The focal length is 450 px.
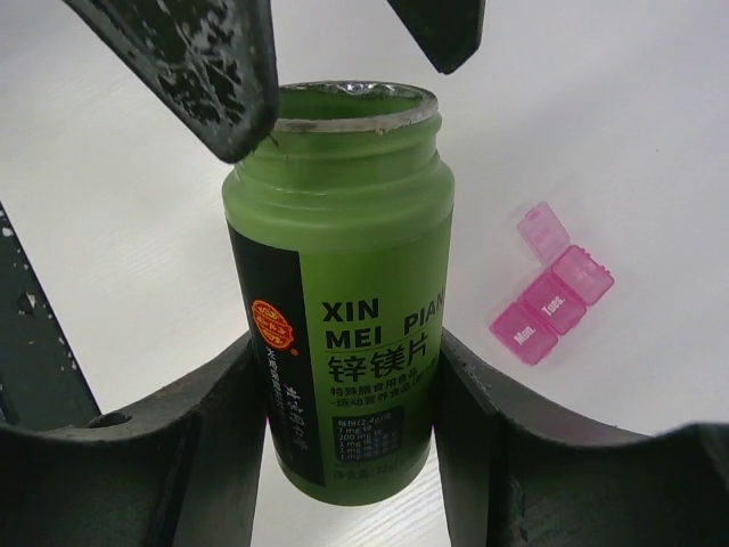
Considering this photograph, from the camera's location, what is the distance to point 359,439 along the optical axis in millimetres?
108

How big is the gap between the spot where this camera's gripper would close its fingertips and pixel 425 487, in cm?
21.3

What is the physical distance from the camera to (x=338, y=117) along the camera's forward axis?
4.14 inches

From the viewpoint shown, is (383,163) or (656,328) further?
(656,328)

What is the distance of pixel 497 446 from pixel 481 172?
302mm

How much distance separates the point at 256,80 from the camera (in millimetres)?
53

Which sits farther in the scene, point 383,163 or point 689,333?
point 689,333

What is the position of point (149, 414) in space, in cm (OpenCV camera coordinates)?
(-3.8, 2.4, 7.8)

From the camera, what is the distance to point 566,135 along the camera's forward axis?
0.348 meters

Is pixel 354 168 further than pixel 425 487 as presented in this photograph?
No

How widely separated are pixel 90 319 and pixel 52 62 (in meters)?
0.238

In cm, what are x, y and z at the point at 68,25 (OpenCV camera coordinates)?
(-26.8, -22.8, 40.0)

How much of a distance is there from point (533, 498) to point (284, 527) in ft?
1.001

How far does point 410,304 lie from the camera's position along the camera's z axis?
0.091 meters

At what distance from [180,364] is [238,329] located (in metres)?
0.052

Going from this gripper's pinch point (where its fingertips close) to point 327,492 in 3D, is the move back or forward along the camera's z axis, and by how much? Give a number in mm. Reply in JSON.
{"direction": "back", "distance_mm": 29}

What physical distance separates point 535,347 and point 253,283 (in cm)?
25.6

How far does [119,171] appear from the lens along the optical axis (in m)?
0.371

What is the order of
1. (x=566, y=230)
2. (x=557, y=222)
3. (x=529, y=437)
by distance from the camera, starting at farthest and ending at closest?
(x=566, y=230), (x=557, y=222), (x=529, y=437)

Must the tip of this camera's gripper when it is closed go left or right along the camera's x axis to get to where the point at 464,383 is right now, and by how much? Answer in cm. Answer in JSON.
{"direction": "right", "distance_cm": 2.6}

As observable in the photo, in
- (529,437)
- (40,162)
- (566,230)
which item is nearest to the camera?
(529,437)

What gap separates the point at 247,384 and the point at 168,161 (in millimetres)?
317

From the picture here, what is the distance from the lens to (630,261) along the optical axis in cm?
32.8

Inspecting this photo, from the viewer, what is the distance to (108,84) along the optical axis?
0.386m

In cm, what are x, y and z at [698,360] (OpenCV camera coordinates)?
(23.7, 5.9, 31.3)

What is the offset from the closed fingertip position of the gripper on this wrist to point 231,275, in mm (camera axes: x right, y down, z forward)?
(-100, -22, 200)

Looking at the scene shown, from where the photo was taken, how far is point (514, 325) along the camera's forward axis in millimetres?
305
